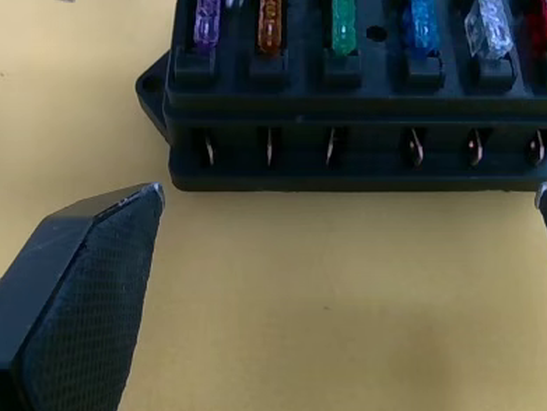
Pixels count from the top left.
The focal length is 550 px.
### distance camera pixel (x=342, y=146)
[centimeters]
12.8 cm

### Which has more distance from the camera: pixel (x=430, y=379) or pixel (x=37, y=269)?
Pixel (x=430, y=379)

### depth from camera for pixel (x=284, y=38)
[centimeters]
11.7 cm

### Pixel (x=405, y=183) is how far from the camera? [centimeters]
13.0 cm

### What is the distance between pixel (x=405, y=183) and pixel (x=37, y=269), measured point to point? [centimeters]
8.7 cm

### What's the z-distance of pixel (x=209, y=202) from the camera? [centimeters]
13.4 cm

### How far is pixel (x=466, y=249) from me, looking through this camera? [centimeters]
12.9 cm

